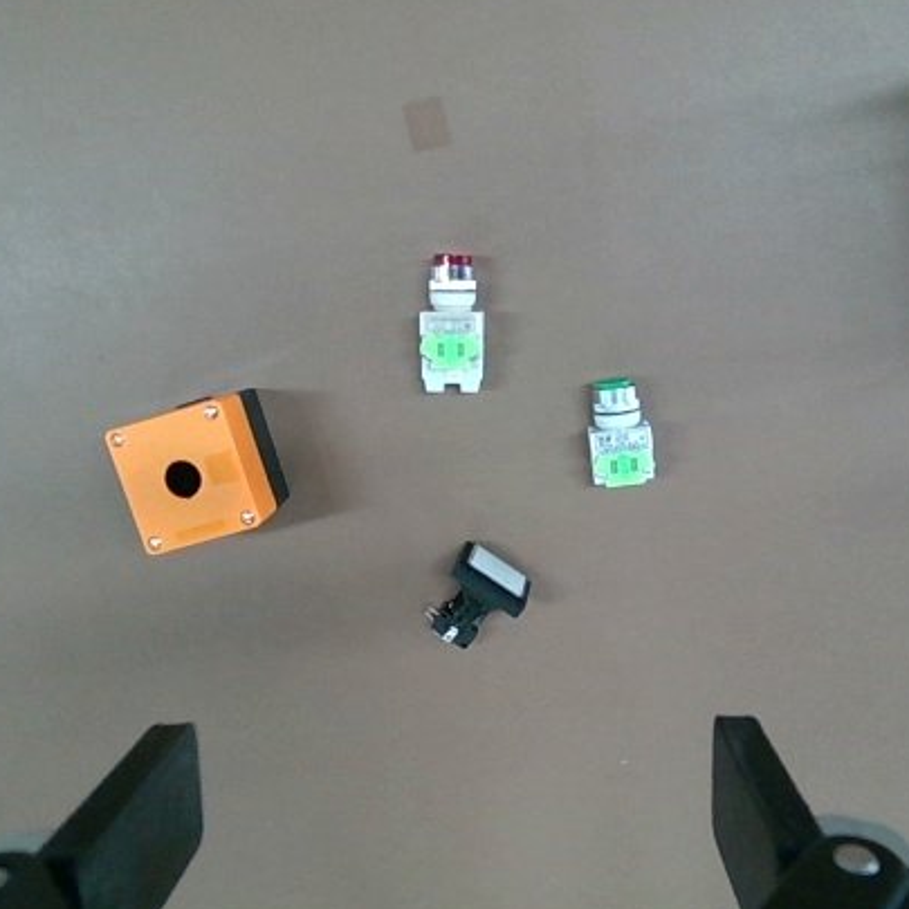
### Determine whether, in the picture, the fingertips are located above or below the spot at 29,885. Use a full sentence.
In the picture, the fingertips are above the spot at 29,885.

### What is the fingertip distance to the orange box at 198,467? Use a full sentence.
The distance separating the orange box at 198,467 from the fingertips is 37.2 cm.

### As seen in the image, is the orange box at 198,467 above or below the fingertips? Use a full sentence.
In the image, the orange box at 198,467 is above the fingertips.

